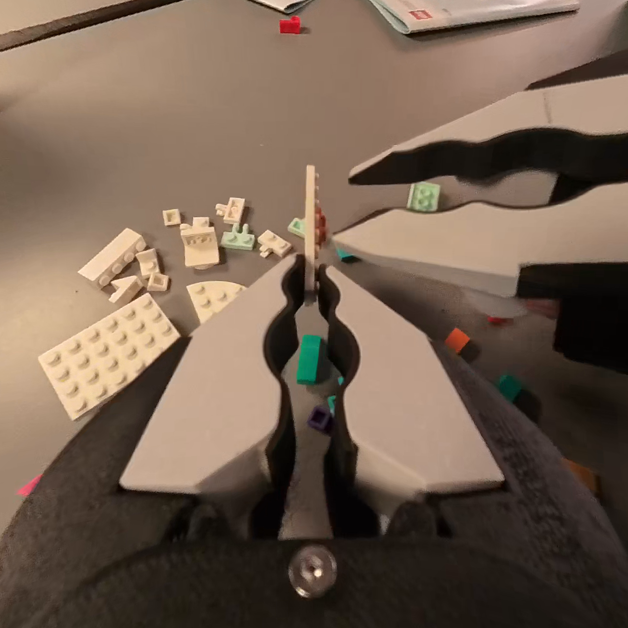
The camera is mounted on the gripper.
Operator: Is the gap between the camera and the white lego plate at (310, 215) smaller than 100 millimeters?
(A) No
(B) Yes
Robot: (A)
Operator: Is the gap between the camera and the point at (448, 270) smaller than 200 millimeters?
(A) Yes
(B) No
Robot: (A)
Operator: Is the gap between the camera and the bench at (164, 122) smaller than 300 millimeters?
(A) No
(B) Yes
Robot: (B)
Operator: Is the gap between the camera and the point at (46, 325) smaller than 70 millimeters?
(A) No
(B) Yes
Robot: (A)
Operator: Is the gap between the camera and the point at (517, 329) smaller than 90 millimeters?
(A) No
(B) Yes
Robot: (A)
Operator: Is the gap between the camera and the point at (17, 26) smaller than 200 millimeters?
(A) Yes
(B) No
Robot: (B)
